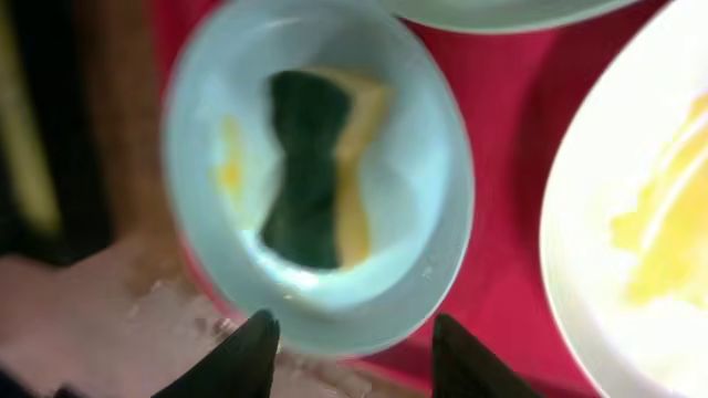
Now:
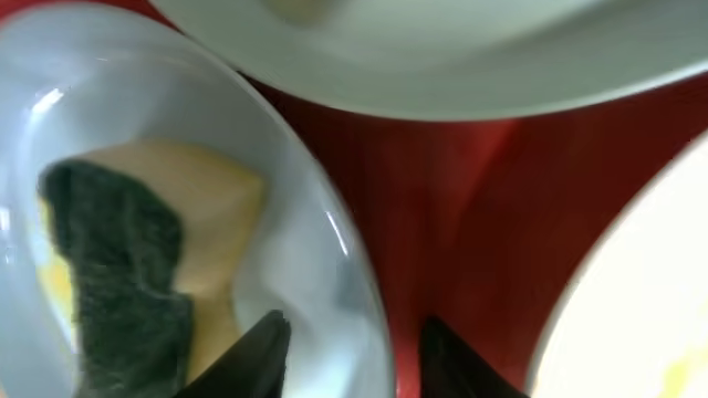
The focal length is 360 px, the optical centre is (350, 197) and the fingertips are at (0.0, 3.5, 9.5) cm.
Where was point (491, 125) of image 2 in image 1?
[541, 34]
